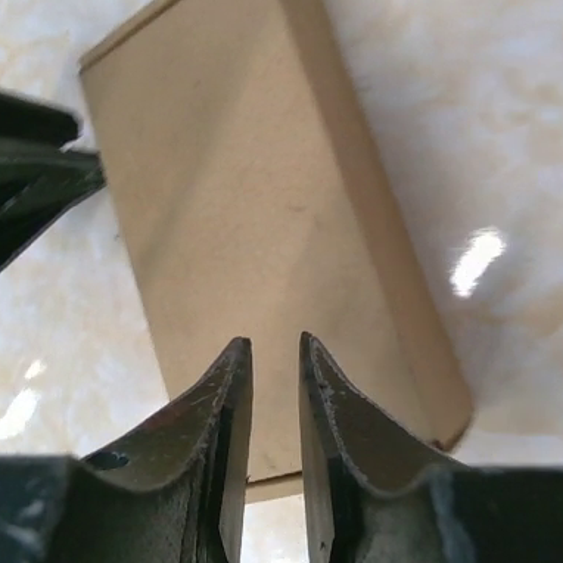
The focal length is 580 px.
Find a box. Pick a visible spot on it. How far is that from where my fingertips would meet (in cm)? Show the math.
Where the fingertips would meet: pixel (275, 348), depth ≈ 14.9 cm
Box: pixel (266, 235), depth ≈ 19.5 cm
Ahead = object depth - fingertip depth = 19.5 - 14.9 = 4.6 cm
Right of the fingertips ≈ -0.4 cm
Down from the fingertips ≈ -3.2 cm
Total distance = √(ahead² + right² + down²) = √(4.6² + (-0.4)² + (-3.2)²) = 5.6 cm
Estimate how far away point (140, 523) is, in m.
0.043
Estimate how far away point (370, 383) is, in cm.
18.5
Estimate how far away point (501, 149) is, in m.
0.207
